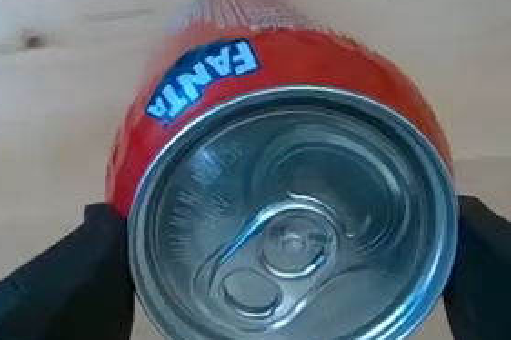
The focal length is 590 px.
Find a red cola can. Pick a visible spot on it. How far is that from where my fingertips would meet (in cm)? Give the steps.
Where the fingertips would meet: at (279, 232), depth: about 11.0 cm
Red cola can: at (282, 188), depth: about 9.5 cm
Ahead = object depth - fingertip depth = 9.5 - 11.0 = -1.5 cm
Right of the fingertips: about -0.1 cm
Down from the fingertips: about -1.0 cm
Total distance = sqrt(ahead^2 + right^2 + down^2) = sqrt((-1.5)^2 + (-0.1)^2 + (-1.0)^2) = 1.8 cm
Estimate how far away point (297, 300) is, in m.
0.10
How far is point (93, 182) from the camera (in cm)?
23.7
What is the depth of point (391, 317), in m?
0.10
